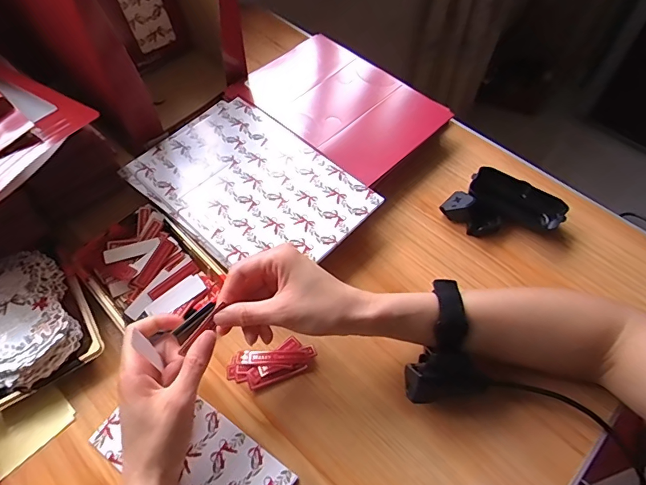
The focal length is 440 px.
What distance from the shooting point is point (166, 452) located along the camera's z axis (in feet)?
1.095

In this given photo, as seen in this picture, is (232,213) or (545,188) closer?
(232,213)

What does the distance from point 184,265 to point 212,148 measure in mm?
157

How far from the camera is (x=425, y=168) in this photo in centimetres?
58.2

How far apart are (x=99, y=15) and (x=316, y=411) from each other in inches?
17.52

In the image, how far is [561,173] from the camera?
1.737 meters

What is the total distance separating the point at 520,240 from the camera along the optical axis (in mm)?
509

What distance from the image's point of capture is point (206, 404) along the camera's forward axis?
1.343 feet

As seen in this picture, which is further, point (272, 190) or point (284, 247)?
point (272, 190)

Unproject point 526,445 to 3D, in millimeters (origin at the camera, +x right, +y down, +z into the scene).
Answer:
(183, 182, 395)

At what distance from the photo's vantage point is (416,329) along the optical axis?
383 millimetres

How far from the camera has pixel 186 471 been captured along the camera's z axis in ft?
1.243

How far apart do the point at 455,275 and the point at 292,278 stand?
0.210 metres

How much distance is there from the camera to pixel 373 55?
1683 mm

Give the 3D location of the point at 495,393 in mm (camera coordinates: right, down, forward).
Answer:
(164, 144, 419)

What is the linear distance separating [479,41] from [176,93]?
1146 mm

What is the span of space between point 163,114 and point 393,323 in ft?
1.487

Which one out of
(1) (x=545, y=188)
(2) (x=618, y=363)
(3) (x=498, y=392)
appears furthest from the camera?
(1) (x=545, y=188)

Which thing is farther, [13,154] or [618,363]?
[13,154]

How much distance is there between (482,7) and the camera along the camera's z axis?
1325mm

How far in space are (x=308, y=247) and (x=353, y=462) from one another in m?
0.211

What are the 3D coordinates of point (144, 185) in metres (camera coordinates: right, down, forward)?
(-0.213, -0.068, 0.524)

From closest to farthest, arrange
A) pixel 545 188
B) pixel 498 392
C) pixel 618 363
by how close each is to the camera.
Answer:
pixel 618 363, pixel 498 392, pixel 545 188
